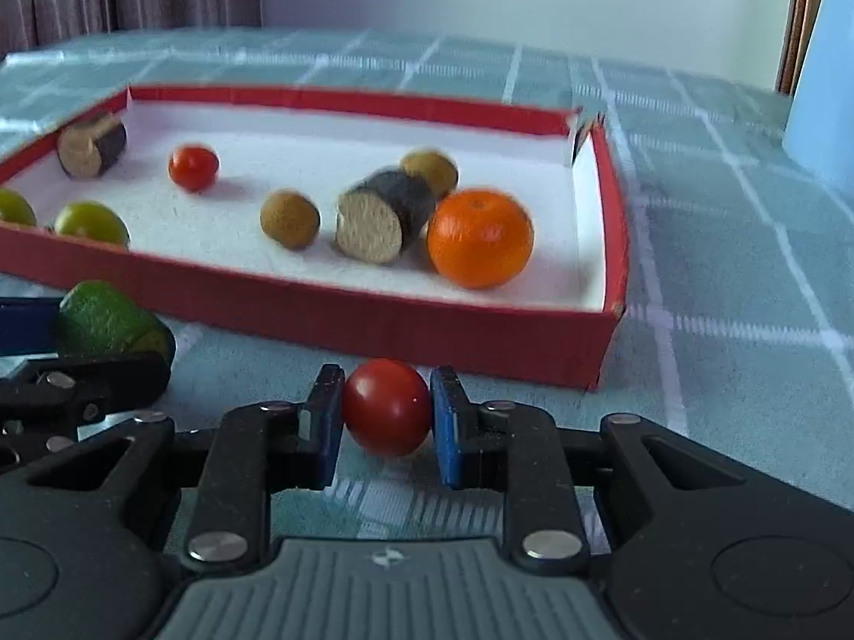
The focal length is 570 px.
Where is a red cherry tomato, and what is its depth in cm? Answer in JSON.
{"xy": [387, 406], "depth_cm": 12.8}
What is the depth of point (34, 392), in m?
0.108
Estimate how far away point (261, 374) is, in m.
0.191
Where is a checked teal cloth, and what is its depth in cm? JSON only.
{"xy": [773, 315], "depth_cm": 21.5}
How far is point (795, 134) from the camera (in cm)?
38.4
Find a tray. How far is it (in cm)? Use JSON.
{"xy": [317, 304], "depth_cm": 18.5}
